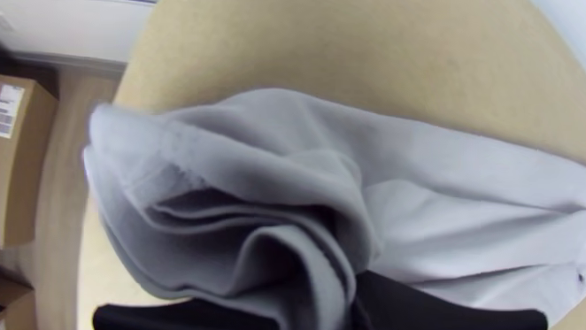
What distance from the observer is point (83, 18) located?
1.704ft

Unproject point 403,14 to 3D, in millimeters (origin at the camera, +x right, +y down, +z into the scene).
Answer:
(71, -102, 177)

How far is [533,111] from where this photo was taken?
0.724ft

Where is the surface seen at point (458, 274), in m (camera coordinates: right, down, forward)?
(0.093, 0.062, 0.147)

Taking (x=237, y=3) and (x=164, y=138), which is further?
(x=237, y=3)

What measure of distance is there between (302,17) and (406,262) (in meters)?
0.14

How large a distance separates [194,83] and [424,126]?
0.12m

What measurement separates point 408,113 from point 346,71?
0.147 feet

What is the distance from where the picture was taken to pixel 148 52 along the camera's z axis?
129 mm

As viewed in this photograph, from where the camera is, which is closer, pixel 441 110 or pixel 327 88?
pixel 327 88

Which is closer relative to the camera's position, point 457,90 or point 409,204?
point 409,204

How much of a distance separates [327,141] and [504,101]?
0.17m

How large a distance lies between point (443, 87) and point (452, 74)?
1.6 centimetres

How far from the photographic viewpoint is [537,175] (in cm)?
18.8

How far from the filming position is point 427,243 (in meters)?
0.15

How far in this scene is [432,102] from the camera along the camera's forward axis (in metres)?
0.18

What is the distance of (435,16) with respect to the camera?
0.19m

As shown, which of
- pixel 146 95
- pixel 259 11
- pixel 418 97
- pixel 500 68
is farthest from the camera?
pixel 500 68

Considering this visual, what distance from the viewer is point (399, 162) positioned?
15.0cm

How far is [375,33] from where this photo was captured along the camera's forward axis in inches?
6.62

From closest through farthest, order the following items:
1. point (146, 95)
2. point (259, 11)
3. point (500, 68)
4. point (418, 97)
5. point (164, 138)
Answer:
point (164, 138), point (146, 95), point (259, 11), point (418, 97), point (500, 68)

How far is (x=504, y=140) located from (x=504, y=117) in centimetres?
2.0

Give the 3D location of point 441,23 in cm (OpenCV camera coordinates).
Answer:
(10.6, -10.7, 18.9)
